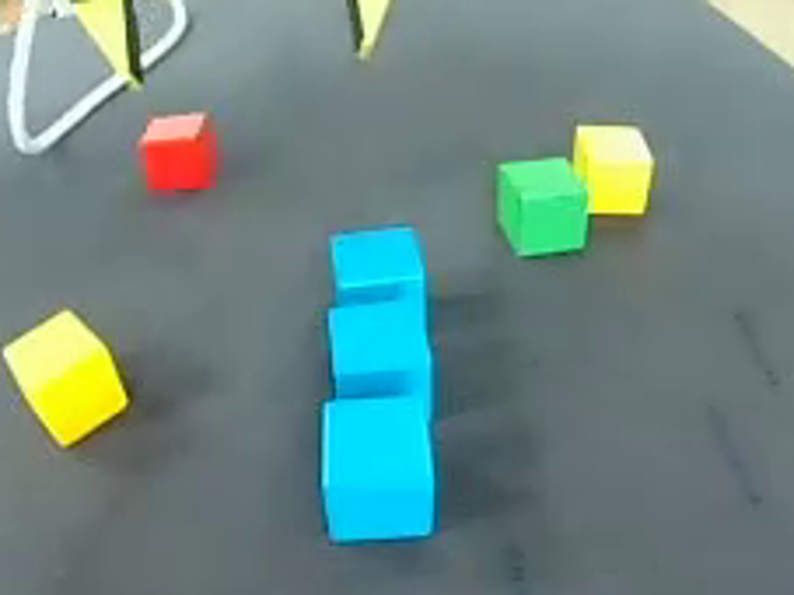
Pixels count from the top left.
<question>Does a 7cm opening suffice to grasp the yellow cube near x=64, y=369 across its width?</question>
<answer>Yes.</answer>
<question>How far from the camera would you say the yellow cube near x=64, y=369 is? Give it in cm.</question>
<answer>24cm.</answer>
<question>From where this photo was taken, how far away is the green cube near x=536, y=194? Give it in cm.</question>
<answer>28cm.</answer>
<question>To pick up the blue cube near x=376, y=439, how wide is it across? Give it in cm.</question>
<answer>3cm.</answer>
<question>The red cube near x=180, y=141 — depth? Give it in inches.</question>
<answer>14in.</answer>
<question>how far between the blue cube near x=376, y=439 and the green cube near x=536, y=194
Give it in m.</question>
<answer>0.14m.</answer>
